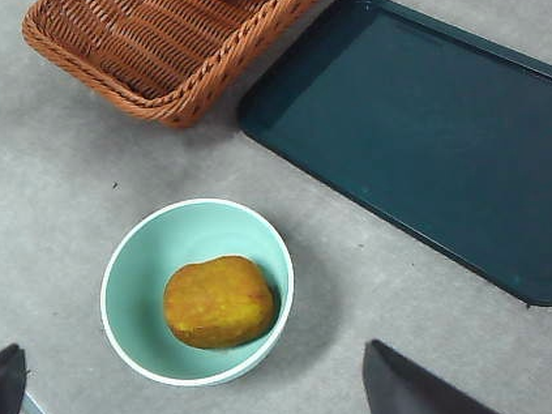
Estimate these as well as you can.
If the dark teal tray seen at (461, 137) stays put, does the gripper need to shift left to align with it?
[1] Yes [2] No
2
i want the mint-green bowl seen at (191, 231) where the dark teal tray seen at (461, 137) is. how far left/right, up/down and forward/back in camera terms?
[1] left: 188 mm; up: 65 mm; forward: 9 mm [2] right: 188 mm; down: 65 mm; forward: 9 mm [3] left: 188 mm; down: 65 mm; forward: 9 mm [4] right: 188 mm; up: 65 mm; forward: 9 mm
4
